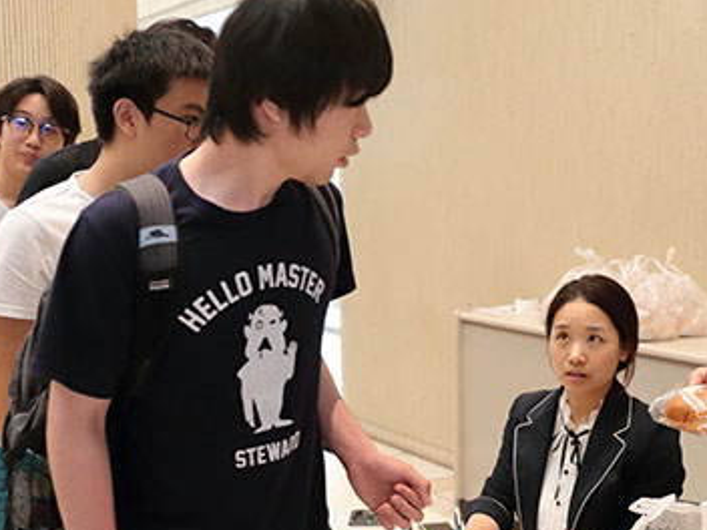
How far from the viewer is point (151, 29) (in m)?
1.82

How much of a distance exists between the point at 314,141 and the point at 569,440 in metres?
1.36

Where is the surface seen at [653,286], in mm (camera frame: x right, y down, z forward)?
(1153, 81, 3908)

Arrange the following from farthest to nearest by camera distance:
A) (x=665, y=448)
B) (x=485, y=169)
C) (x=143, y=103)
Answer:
(x=485, y=169) → (x=665, y=448) → (x=143, y=103)

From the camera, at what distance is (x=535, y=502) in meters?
2.39

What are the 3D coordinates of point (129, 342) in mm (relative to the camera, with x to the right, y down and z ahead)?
(-267, 94, 1259)

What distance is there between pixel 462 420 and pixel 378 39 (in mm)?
3666

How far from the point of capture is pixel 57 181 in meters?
2.35

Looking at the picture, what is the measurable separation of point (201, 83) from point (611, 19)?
323cm

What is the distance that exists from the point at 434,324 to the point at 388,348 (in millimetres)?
514

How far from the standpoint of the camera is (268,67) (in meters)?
1.23

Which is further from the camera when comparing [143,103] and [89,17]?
[89,17]

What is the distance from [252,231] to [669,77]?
3.37m

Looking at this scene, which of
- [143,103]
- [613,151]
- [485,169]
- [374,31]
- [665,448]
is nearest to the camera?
[374,31]

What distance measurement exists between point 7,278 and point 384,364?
4.53 m

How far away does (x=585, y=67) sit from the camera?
15.6ft

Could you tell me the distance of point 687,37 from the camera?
422 centimetres

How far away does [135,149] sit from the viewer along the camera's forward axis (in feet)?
6.04

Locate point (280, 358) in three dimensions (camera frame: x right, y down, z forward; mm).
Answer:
(-95, 124, 1370)

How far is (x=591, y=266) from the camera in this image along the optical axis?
14.6 ft

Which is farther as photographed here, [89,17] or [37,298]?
[89,17]

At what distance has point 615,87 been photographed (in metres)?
4.58

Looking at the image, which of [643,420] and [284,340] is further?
[643,420]
